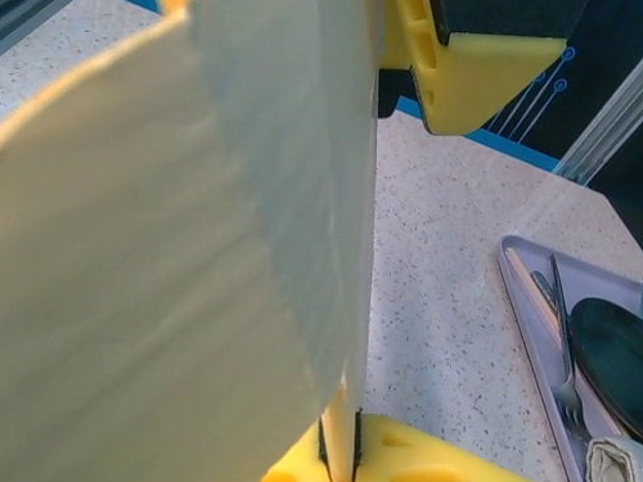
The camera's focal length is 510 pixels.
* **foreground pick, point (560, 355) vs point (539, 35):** point (539, 35)
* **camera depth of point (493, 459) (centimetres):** 29.3
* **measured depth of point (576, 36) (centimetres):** 64.7
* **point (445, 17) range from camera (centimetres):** 11.7
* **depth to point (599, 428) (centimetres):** 33.9
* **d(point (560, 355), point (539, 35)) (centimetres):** 32.4
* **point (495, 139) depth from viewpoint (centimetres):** 72.9
